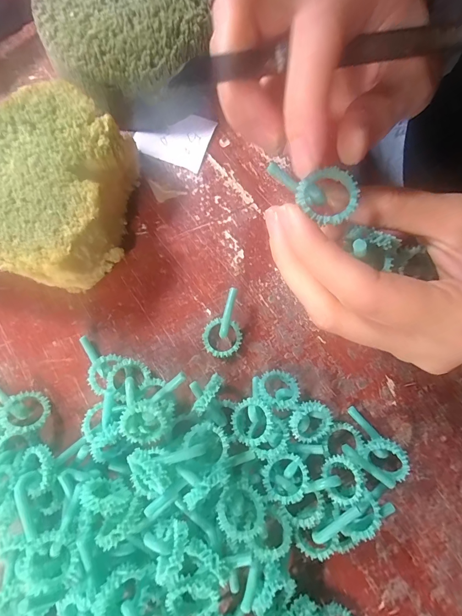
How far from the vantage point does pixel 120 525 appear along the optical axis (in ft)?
0.477

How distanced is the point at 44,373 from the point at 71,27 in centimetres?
18.5

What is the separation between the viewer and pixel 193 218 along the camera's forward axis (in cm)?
19.6

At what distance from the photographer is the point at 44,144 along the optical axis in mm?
163

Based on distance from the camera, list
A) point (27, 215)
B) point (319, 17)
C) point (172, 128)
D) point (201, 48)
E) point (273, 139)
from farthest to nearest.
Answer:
1. point (172, 128)
2. point (201, 48)
3. point (27, 215)
4. point (273, 139)
5. point (319, 17)

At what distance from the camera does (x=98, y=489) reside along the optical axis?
0.531 feet

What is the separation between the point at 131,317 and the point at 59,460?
0.248 feet

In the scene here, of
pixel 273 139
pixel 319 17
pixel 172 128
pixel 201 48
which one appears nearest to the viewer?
pixel 319 17

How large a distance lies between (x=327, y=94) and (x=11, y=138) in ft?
0.503

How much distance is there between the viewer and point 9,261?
0.498ft

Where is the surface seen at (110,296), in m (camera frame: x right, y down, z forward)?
(-0.068, -0.007, 0.190)

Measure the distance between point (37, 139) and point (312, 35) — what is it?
0.139 m

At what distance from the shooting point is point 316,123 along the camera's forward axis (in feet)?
0.330

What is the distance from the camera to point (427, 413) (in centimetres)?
17.3

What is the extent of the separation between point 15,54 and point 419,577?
38.7 centimetres

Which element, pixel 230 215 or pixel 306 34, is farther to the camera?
pixel 230 215

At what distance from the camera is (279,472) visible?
0.163m

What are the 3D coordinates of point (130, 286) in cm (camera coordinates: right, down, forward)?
(-5.7, -1.3, 19.0)

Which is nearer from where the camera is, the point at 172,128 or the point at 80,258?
the point at 80,258

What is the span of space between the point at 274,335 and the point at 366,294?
0.273 ft

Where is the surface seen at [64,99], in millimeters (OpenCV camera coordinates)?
(-83, -105, 163)

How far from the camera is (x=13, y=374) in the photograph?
18.5 centimetres

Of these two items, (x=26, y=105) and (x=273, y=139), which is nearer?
(x=273, y=139)
